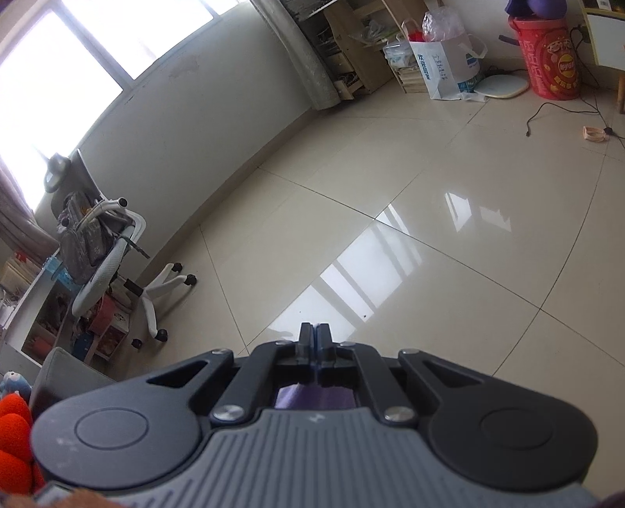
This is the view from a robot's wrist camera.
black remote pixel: Not visible
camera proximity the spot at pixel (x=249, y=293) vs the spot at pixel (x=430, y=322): The spot at pixel (x=430, y=322)
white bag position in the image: (x=445, y=66)
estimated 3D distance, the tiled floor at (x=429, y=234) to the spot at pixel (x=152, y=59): 196.7cm
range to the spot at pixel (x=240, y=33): 149.7cm
